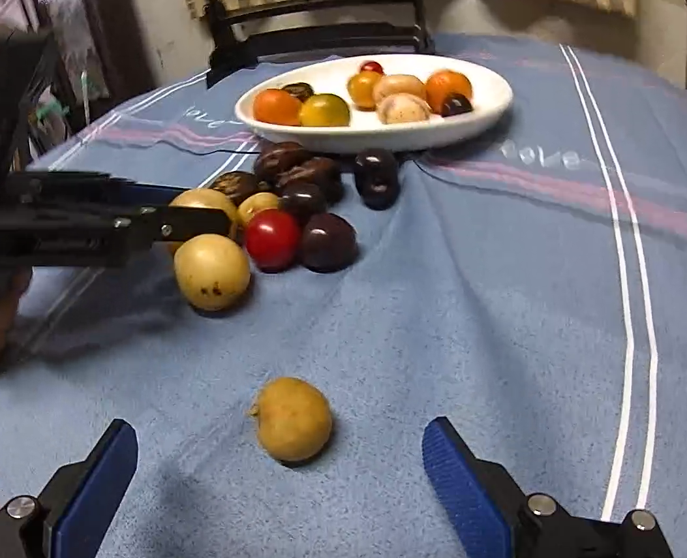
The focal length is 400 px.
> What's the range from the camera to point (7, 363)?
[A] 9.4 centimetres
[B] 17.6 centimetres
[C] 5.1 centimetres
B
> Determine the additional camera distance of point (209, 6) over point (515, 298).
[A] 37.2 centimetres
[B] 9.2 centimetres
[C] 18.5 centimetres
A
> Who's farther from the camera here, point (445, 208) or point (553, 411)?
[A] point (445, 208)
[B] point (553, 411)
A
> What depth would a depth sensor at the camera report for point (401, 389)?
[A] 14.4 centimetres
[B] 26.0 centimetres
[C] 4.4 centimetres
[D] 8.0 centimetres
A
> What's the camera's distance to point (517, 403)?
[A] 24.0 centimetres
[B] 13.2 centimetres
B
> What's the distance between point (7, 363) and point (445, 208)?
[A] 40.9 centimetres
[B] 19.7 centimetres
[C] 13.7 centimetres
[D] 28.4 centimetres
D
